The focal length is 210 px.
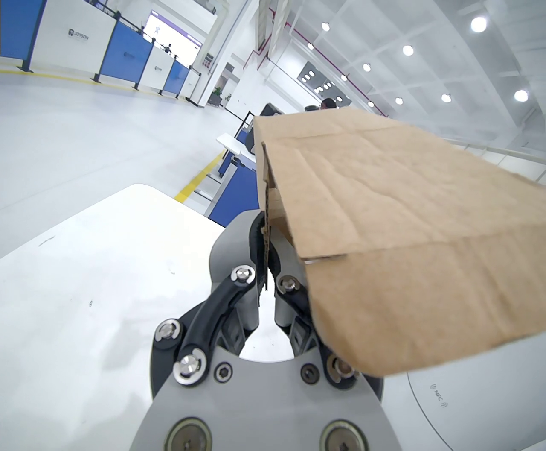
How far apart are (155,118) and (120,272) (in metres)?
4.410

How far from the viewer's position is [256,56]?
241.72 inches

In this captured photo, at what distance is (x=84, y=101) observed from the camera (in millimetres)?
2568

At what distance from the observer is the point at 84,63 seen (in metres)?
2.991

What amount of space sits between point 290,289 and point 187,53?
25.491 ft

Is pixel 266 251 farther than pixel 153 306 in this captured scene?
No

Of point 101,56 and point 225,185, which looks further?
point 101,56

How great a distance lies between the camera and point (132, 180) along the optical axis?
1.909 m

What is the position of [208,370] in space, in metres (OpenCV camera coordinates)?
(-0.017, 0.043, 0.061)

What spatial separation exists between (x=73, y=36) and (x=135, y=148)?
85.19 inches

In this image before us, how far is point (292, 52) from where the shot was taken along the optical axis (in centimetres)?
612.3

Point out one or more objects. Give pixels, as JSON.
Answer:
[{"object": "carton", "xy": [383, 222]}]

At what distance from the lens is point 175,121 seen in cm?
427.7

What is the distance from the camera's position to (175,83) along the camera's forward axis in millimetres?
5544

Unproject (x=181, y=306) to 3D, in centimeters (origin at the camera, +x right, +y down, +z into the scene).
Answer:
(-16.9, 15.1, 40.2)

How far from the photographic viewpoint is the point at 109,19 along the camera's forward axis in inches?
112.89

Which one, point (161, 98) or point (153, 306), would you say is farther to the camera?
point (161, 98)

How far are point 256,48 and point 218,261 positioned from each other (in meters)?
8.267
